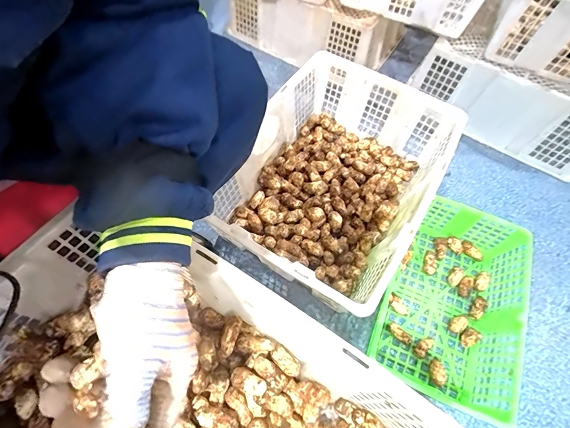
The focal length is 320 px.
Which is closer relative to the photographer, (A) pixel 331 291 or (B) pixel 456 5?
(A) pixel 331 291

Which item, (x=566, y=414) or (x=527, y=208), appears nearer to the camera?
(x=566, y=414)

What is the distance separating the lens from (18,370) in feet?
1.09

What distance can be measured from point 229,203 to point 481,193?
57.2 centimetres

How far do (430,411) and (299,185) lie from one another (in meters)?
0.49

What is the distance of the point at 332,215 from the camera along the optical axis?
25.82 inches

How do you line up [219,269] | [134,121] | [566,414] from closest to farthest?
[134,121]
[219,269]
[566,414]

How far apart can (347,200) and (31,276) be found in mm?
547

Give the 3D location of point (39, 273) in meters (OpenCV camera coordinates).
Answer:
(-0.247, 0.060, 0.319)

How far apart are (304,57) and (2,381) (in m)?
0.89

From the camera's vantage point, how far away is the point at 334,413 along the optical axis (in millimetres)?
389

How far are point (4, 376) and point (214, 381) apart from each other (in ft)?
0.69

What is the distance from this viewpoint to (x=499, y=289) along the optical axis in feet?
1.91

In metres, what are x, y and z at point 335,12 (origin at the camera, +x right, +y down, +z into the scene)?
(0.121, -0.484, 0.759)

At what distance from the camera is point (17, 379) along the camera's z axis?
12.94 inches

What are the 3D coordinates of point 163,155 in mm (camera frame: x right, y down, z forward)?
(-86, -41, 224)

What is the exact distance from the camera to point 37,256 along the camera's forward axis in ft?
1.04

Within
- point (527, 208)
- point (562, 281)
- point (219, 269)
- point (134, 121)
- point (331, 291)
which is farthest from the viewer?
point (527, 208)

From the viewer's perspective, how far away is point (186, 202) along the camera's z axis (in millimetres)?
228

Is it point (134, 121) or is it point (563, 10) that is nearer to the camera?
point (134, 121)

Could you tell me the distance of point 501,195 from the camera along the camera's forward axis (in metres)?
0.73

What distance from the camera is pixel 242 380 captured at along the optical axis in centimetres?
34.7

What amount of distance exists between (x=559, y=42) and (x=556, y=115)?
0.474 ft
